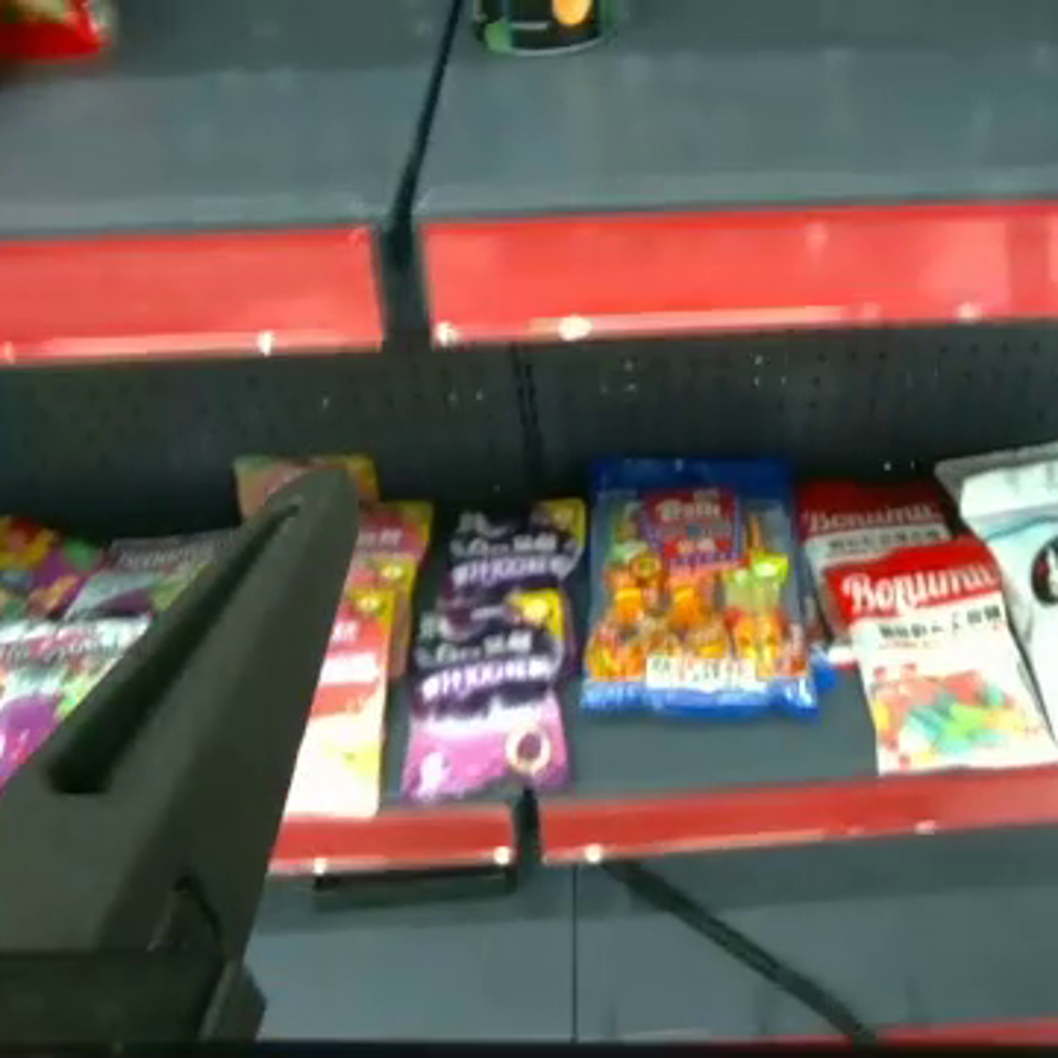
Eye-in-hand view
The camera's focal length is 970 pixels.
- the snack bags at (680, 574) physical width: 15.5 cm
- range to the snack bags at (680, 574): 71.3 cm
